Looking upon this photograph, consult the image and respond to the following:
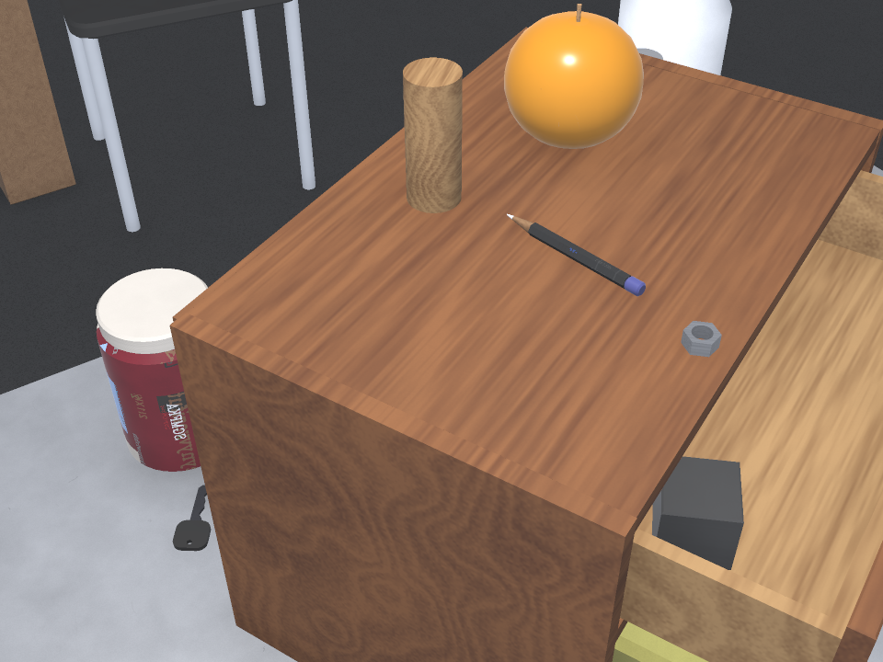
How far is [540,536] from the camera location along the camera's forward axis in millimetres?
499

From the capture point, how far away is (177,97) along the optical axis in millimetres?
2717

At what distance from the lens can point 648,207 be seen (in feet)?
2.101

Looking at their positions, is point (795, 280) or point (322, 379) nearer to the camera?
point (322, 379)

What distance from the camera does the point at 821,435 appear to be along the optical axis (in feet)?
2.030

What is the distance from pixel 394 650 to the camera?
0.640 m

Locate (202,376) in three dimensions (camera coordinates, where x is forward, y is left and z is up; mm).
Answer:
(578, 122, -23)

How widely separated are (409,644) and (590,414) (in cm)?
19.2

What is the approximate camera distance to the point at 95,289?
2.180 m

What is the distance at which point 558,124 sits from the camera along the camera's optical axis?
647 mm

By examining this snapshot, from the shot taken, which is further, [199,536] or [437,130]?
[199,536]

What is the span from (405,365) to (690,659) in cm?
23.1

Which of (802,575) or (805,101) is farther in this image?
(805,101)

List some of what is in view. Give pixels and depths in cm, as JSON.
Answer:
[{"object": "nut", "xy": [703, 333], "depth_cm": 55.5}, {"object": "cylinder", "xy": [433, 133], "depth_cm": 60.2}]

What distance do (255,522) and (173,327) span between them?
0.450 ft

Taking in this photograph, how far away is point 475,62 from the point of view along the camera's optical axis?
283.8 cm

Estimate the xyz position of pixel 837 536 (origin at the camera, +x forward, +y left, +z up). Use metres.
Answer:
(0.567, -0.199, -0.103)

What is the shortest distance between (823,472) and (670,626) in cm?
14.1
